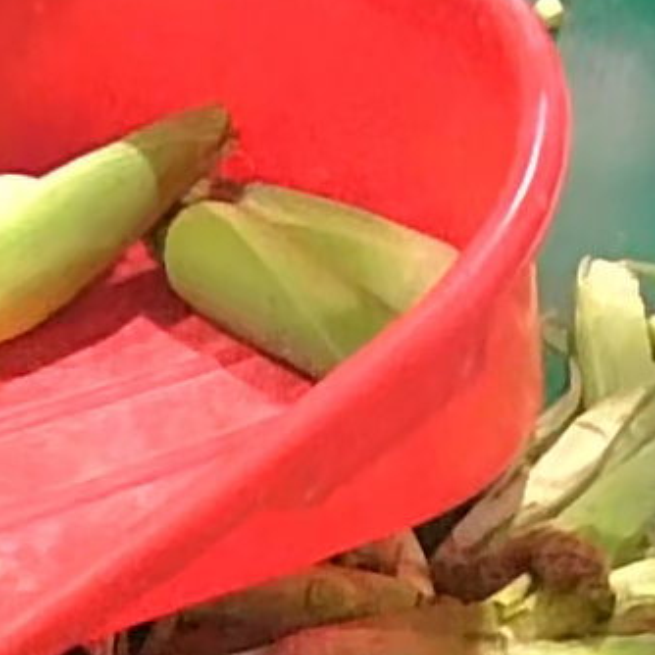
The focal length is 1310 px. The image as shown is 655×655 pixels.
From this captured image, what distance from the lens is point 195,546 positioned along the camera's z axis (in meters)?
0.47

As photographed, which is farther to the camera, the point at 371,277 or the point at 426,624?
the point at 371,277

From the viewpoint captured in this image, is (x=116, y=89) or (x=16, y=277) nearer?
(x=16, y=277)

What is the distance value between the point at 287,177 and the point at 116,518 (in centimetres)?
33.3

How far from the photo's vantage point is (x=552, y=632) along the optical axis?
0.60 m

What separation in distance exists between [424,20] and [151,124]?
192 millimetres

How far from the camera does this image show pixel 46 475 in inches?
25.58

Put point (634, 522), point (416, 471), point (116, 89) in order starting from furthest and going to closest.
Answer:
point (116, 89)
point (634, 522)
point (416, 471)

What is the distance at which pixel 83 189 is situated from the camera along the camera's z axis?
31.68 inches

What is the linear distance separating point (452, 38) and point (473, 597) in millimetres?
304

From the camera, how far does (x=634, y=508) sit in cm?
67.7

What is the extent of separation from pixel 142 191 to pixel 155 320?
82 mm

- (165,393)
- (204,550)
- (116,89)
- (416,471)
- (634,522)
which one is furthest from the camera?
(116,89)

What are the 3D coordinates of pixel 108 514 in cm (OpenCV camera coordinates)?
(-10.5, 9.0, 61.9)

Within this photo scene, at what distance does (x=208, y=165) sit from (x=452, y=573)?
12.91 inches

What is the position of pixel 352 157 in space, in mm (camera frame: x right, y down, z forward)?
(15, -108, 867)

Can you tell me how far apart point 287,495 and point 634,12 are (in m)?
1.05

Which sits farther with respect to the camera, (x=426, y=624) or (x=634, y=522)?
(x=634, y=522)

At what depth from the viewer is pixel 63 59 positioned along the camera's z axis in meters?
0.81

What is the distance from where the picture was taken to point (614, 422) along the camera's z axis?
0.75 m

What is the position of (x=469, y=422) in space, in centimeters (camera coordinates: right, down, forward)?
(6.8, 4.7, 64.1)

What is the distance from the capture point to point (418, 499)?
0.61 metres

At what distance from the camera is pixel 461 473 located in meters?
0.63
